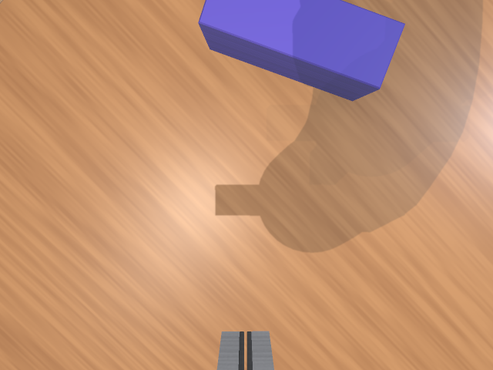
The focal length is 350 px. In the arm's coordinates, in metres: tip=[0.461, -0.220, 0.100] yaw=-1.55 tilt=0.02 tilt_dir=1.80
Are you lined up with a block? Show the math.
Block: pixel (306, 41)
Going straight down, the gripper lands at: (249, 246)
Gap right in the image ≈ 0.030 m
Gap up in the image ≈ 0.121 m
Image right, in the arm's axes = (cos(yaw), sin(yaw)) = (cos(-1.55), sin(-1.55)) = (0.021, -1.000)
Image up, in the arm's axes = (-sin(yaw), cos(yaw)) = (1.000, 0.021)
Move = gap right × image right + gap up × image up = 0.030 × (0.021, -1.000) + 0.121 × (1.000, 0.021) = (0.122, -0.027) m
Goal = tip + move = (0.461, -0.220) + (0.122, -0.027) = (0.583, -0.247) m
Length of the move = √(0.122² + (-0.027)²) = 0.125 m
Lined up (within 0.02 m)? 0.125 ≥ 0.02, so no
